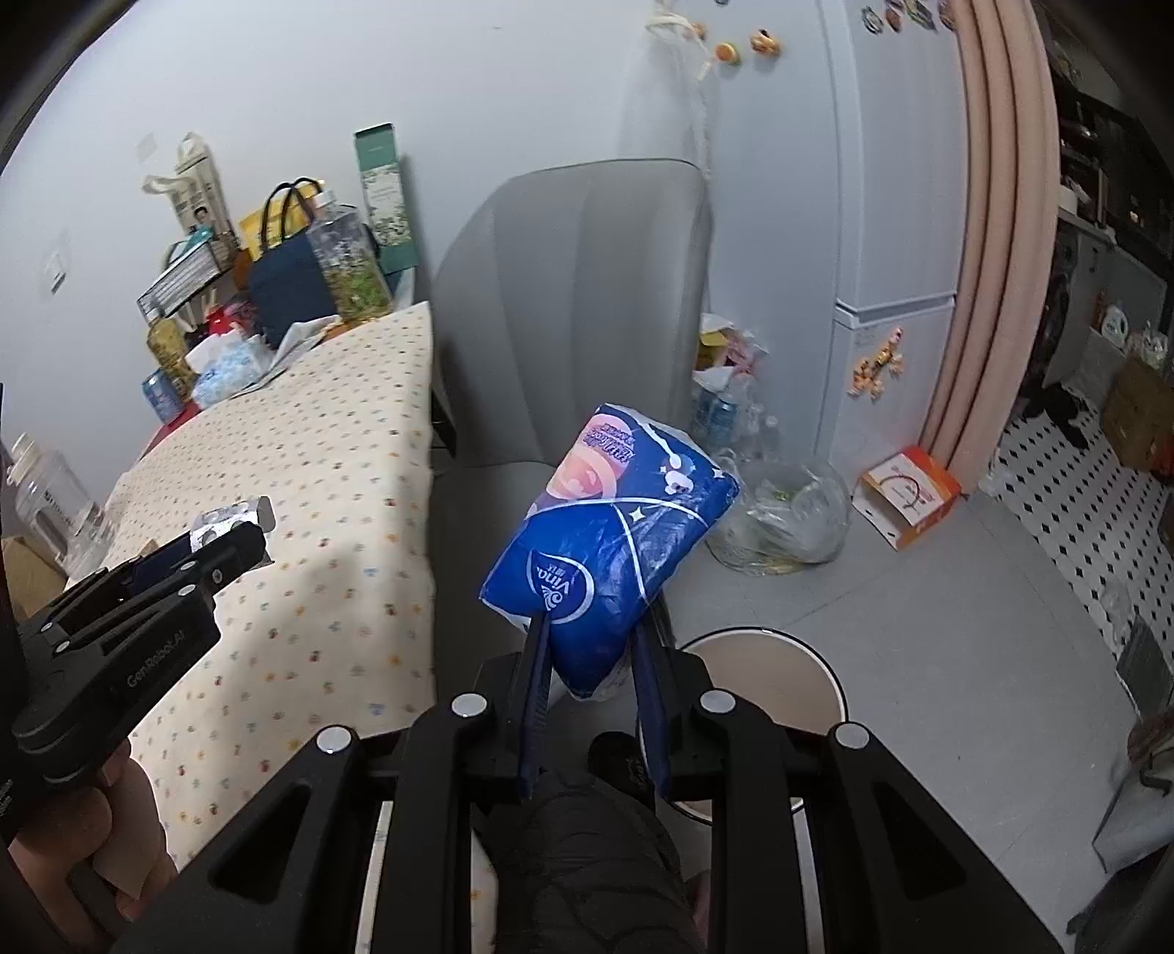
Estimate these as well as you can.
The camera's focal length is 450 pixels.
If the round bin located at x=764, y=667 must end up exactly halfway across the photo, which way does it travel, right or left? Left
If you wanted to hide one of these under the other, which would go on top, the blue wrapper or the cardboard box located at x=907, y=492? The cardboard box
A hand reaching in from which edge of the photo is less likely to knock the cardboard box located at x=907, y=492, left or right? Left
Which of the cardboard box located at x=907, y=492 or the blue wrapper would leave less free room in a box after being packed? The cardboard box
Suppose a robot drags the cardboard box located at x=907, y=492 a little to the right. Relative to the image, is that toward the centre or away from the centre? Away from the centre
